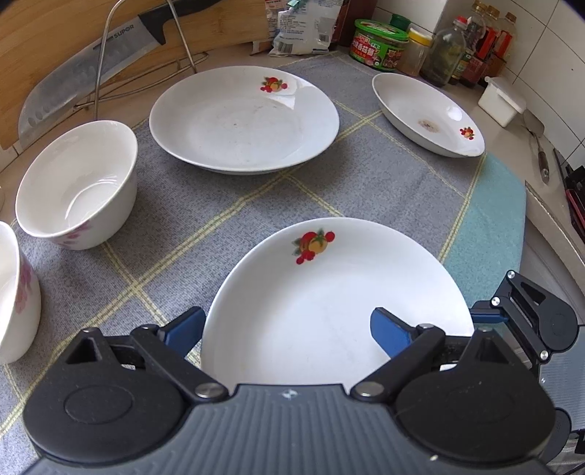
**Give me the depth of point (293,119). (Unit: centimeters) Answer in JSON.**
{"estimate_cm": 27}

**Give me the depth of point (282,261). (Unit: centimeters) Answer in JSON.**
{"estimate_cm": 16}

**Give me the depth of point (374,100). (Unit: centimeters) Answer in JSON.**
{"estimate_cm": 34}

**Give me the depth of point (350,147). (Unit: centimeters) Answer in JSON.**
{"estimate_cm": 27}

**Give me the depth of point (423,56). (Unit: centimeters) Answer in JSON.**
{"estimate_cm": 39}

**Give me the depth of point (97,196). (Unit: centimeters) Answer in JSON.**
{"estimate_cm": 19}

